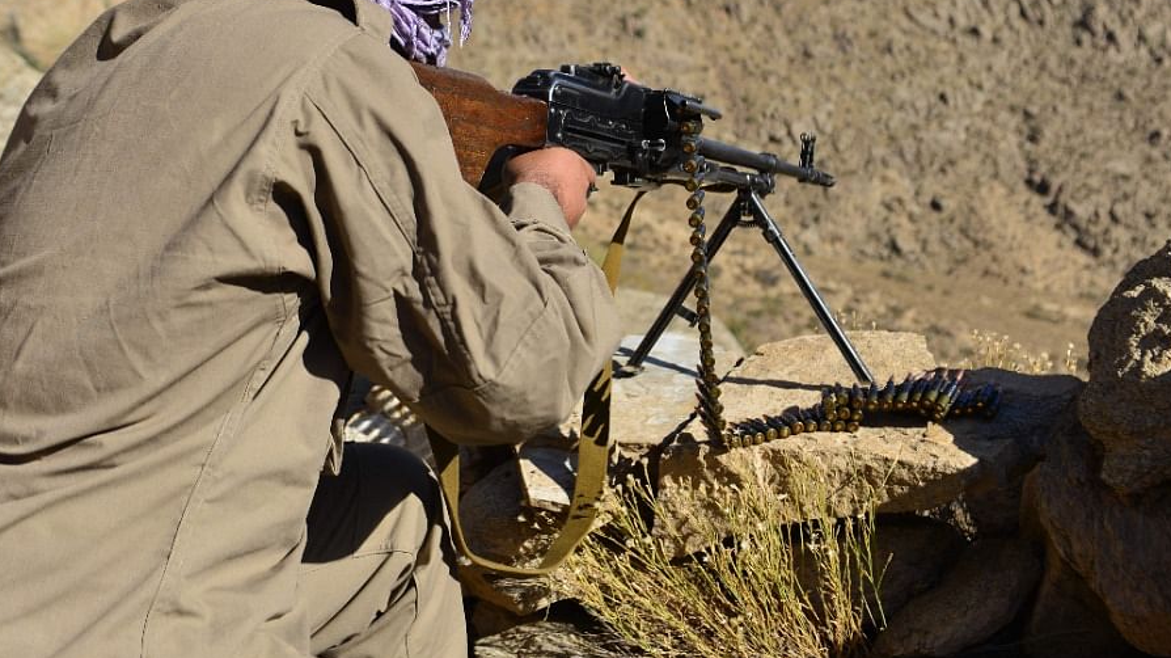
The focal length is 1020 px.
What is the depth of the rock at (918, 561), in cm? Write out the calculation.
Endpoints: (885, 518), (885, 618)
Real size ~ 24.5 cm
Size in pixels = 618 - 518 = 100 px
Depth = focal length * real size / size in pixels = 1020 * 24.5 / 100 = 249.9 cm
